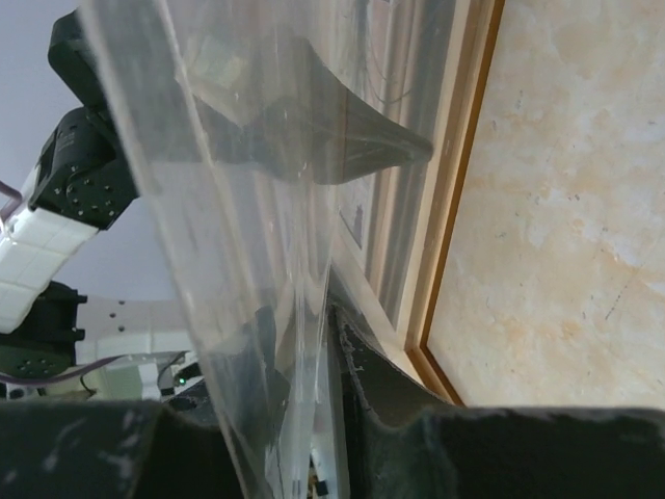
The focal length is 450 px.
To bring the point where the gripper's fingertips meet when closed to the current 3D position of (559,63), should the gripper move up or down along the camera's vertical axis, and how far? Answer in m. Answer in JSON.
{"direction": "up", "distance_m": 0.115}

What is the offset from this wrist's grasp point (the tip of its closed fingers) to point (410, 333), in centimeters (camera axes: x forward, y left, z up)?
(28.1, -8.2, -5.8)

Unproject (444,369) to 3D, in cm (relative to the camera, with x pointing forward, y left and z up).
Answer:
(38.4, -9.5, -10.2)

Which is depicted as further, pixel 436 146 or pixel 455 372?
pixel 455 372

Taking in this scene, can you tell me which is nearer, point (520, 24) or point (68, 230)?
point (520, 24)

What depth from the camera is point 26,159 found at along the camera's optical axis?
27.69 inches

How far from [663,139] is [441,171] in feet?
0.553

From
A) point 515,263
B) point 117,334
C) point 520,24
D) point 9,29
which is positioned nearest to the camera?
point 520,24

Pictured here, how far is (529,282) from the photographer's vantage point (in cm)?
26.9

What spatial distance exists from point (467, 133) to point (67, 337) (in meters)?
0.437

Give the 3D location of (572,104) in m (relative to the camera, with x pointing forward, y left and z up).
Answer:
(0.223, -0.118, 0.072)

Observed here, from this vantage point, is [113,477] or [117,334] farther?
[117,334]

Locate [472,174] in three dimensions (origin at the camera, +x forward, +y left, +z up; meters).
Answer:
(0.314, -0.097, 0.052)

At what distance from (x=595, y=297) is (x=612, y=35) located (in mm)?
121

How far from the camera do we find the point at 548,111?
0.781 ft

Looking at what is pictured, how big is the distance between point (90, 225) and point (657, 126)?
1.195 ft

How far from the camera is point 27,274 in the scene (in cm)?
38.0

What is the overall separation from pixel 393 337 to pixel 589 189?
0.288 meters

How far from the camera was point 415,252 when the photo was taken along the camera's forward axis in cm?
40.0

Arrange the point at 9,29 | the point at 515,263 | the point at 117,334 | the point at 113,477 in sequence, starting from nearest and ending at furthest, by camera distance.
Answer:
the point at 113,477 → the point at 515,263 → the point at 117,334 → the point at 9,29

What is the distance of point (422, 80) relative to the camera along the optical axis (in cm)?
35.2

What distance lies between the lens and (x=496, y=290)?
0.302m

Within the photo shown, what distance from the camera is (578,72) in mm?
217

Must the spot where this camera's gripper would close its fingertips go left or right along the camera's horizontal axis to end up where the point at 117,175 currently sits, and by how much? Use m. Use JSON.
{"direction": "left", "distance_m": 0.148}

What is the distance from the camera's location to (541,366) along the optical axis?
0.267m

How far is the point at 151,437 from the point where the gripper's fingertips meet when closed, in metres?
0.112

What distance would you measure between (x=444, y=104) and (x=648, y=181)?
163 millimetres
